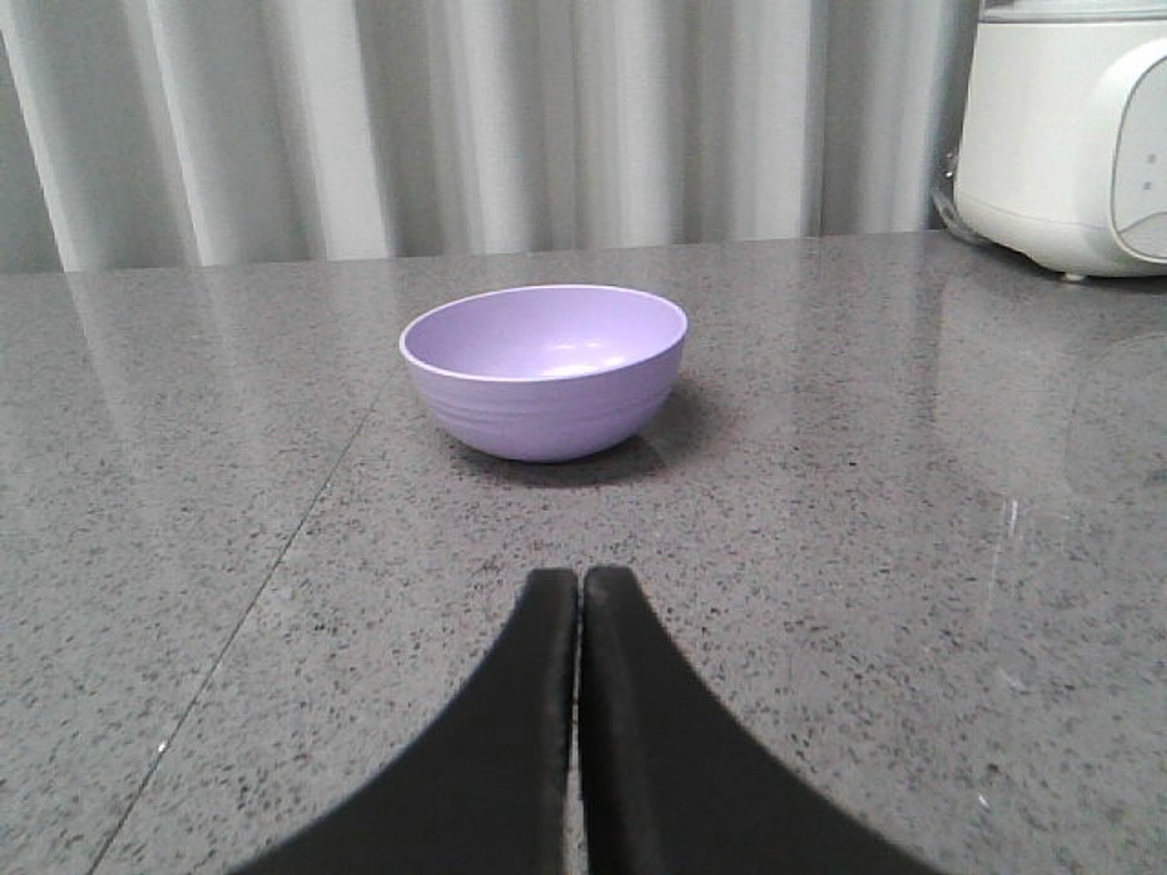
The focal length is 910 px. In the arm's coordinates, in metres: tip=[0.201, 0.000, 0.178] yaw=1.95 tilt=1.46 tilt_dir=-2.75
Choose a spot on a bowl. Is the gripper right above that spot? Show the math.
Bowl: at (569, 392)
Spot straight below the gripper: below the picture
Gap right in the picture ≈ -0.008 m
Gap up in the picture ≈ 0.229 m
Picture right, in the arm's axes = (cos(yaw), sin(yaw)) = (cos(1.95), sin(1.95)) = (-0.370, 0.929)
Picture up, in the arm's axes = (-sin(yaw), cos(yaw)) = (-0.929, -0.370)
Move = gap right × picture right + gap up × picture up = -0.008 × (-0.370, 0.929) + 0.229 × (-0.929, -0.370) = (-0.210, -0.092) m
New position = tip + move = (0.201, 0.000) + (-0.210, -0.092) = (-0.009, -0.092) m
Length of the move = √((-0.210)² + (-0.092)²) = 0.229 m
Lined up (within 0.02 m)? 0.229 ≥ 0.02, so no
